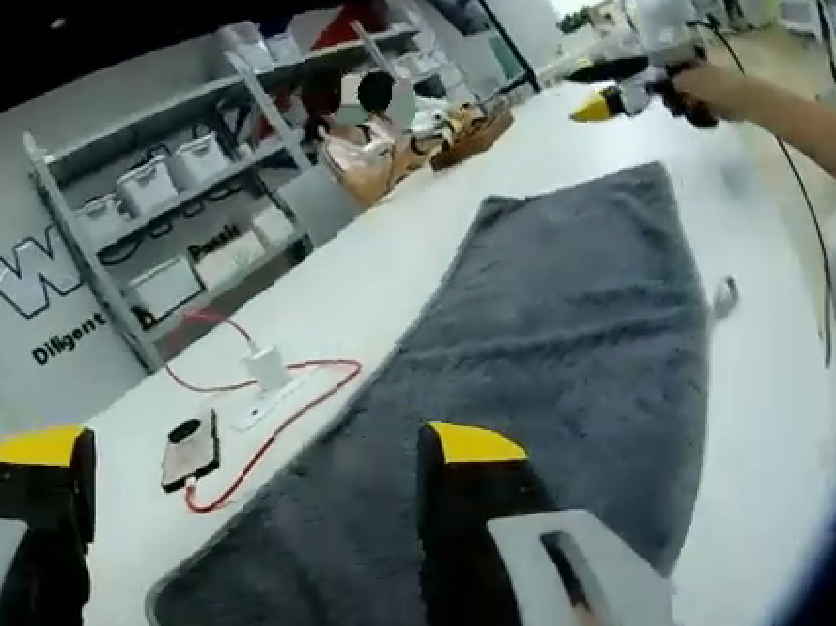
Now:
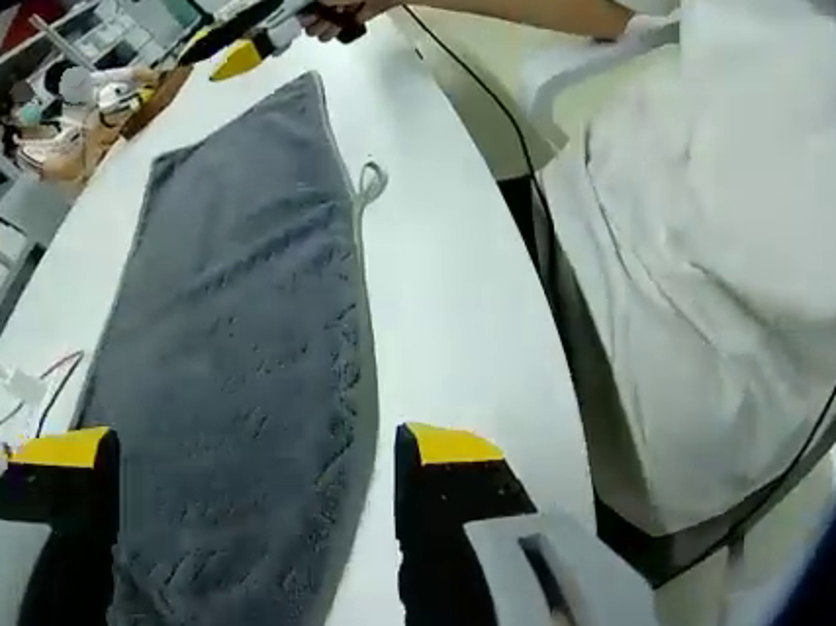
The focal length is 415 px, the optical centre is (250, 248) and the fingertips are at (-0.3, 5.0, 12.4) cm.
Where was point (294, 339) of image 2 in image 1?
[631, 436]
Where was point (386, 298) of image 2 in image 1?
[723, 422]
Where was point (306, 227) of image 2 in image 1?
[659, 325]
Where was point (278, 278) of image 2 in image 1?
[622, 368]
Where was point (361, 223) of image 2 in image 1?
[710, 338]
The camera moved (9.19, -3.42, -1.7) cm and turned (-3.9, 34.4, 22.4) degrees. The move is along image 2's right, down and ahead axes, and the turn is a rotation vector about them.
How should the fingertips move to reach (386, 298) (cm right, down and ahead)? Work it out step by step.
In image 1: (723, 422)
Lens distortion: too large to triangulate
Estimated depth ≈ 24.1 cm
Right of the camera ≈ 8.3 cm
Down from the camera ≈ 3.0 cm
Offset = (right, down, depth) - fingertips = (8.3, 3.0, 24.1) - (-0.3, 5.0, 12.4) = (8.6, -2.0, 11.7) cm
Would closing now pinch that exact spot? no
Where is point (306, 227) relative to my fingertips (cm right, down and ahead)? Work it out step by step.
In image 1: (659, 325)
Lens distortion: too large to triangulate
Estimated depth ≈ 33.4 cm
Right of the camera = (x - centre x) × depth / focal length = (306 - 250) × 33.4 / 415 = 4.5 cm
Down from the camera = (y - centre y) × depth / focal length = (227 - 248) × 33.4 / 415 = -1.7 cm
Offset = (right, down, depth) - fingertips = (4.5, -1.7, 33.4) - (-0.3, 5.0, 12.4) = (4.8, -6.7, 21.0) cm
Would closing now pinch that exact spot? no
